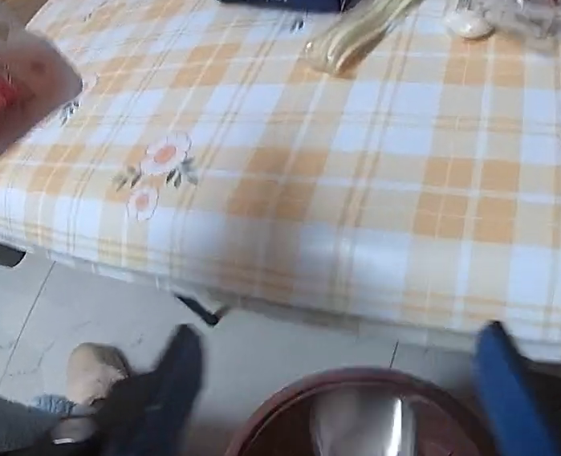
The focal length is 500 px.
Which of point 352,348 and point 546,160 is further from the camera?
point 352,348

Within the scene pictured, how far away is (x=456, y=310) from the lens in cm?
21.7

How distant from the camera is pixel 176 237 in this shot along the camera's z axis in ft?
0.967

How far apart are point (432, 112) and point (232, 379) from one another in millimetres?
621

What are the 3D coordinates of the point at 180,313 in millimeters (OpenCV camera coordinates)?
(-182, 154, 879)

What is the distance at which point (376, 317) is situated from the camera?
235 mm

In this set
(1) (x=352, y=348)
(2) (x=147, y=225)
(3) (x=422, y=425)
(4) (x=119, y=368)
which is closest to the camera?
(2) (x=147, y=225)

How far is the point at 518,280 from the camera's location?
8.05 inches

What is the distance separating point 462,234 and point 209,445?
64.7cm

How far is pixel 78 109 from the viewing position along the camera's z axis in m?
0.416

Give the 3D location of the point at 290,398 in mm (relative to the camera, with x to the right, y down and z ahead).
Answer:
(7, 162, 452)

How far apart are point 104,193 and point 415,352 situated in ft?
1.703

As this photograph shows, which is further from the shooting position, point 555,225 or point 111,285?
point 111,285

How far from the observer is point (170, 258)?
0.977 feet

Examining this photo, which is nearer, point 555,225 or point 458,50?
point 555,225

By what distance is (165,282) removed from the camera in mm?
307

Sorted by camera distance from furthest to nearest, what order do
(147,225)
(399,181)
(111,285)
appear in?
(111,285) → (147,225) → (399,181)

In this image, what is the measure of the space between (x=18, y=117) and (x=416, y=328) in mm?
199

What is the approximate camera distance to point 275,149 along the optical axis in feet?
0.967

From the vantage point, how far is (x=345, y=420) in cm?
50.3

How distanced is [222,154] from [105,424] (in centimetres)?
24.3

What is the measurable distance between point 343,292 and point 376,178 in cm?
6.3

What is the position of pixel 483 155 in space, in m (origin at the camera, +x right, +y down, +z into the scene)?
(0.105, -0.038, 0.240)
